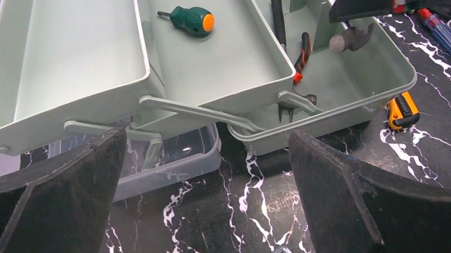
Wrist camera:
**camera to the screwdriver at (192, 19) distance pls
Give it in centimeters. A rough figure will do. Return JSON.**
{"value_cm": 35}

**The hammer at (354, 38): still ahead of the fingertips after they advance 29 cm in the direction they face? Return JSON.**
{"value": false}

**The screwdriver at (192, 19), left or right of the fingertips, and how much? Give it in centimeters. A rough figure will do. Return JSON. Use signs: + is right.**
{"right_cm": -2}

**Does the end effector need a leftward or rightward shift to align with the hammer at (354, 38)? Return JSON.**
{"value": "right"}

